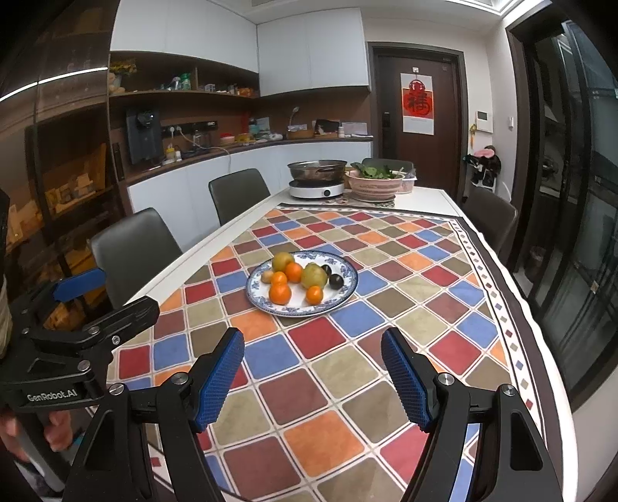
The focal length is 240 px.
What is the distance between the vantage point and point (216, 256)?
0.593 metres

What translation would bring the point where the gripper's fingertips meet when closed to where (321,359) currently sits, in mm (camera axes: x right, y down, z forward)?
(11, 92, 182)

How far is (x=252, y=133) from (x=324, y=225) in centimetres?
206.6

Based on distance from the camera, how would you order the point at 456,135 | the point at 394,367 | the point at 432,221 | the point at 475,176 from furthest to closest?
the point at 456,135, the point at 475,176, the point at 432,221, the point at 394,367

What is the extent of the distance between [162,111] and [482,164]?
2.589 meters

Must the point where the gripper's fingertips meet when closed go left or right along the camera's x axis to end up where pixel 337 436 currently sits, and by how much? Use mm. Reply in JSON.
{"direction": "right", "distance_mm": 26}

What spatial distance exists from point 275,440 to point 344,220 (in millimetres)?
657

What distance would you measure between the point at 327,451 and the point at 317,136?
2270 millimetres

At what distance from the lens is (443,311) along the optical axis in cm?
36.9

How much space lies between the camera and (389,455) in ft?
0.601

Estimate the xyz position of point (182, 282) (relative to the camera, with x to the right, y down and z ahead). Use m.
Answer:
(-0.305, 0.038, 0.500)

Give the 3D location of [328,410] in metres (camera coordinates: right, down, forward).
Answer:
(0.019, 0.170, 0.243)

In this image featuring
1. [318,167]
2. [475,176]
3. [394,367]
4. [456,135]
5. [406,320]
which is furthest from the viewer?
[456,135]

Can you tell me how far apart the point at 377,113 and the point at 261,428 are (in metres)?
2.491

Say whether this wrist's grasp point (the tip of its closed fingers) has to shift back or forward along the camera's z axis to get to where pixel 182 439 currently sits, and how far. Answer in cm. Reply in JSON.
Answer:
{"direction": "back", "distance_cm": 8.1}

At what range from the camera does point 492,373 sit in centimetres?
24.2

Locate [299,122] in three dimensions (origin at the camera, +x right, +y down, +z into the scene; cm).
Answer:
(-13.4, -146.0, 210.5)

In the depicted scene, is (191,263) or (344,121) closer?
(191,263)

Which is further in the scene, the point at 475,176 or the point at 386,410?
the point at 475,176

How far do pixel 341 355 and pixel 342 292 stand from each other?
13.1 cm

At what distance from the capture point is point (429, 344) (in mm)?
312

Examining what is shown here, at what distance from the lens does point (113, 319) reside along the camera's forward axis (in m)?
0.090

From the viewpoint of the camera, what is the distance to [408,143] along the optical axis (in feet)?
6.832

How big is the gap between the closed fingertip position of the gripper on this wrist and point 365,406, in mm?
184

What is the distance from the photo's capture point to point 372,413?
0.233m

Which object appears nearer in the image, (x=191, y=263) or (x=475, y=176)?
(x=191, y=263)

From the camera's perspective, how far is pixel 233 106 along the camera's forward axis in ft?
6.204
